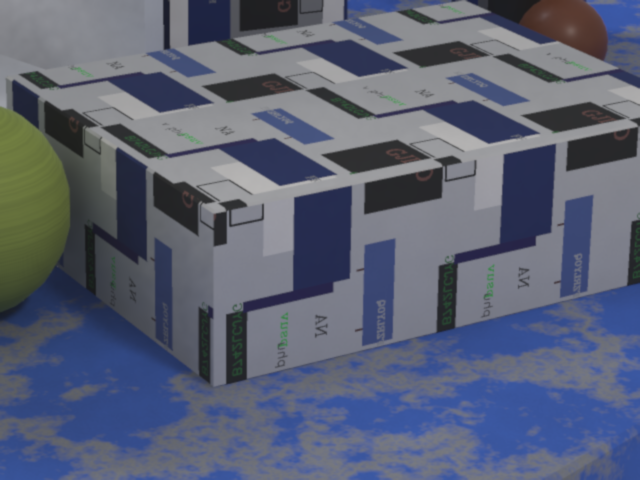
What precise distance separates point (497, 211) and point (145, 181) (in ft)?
0.387

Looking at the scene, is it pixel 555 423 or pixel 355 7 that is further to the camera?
pixel 355 7

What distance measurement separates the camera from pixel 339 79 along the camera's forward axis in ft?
2.830

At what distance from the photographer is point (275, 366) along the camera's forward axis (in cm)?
77.5

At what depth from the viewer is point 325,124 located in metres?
0.818

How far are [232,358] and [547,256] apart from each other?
12.3 cm

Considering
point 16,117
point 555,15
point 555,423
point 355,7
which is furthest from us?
point 355,7

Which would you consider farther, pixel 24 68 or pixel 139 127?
pixel 24 68

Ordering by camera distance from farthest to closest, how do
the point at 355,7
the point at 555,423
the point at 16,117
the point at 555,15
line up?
the point at 355,7 → the point at 555,15 → the point at 16,117 → the point at 555,423

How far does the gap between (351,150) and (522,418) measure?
109 mm

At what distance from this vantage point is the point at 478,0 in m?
1.076

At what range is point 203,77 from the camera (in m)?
0.862

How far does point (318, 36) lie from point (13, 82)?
0.122 metres

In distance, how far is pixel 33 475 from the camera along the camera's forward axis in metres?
0.709

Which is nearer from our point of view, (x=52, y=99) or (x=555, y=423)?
(x=555, y=423)

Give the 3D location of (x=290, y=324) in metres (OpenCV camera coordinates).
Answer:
(-0.009, 0.027, 0.772)

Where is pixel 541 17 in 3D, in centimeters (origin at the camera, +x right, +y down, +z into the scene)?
(9.4, -9.5, 102.9)

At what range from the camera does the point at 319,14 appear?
1.019 meters

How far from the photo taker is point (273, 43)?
0.901m

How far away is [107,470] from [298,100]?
182 millimetres

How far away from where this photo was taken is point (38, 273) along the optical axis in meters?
0.793

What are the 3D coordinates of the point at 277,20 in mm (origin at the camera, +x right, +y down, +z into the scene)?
(-18, -92, 1012)

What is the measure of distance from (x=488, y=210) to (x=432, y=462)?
112 mm
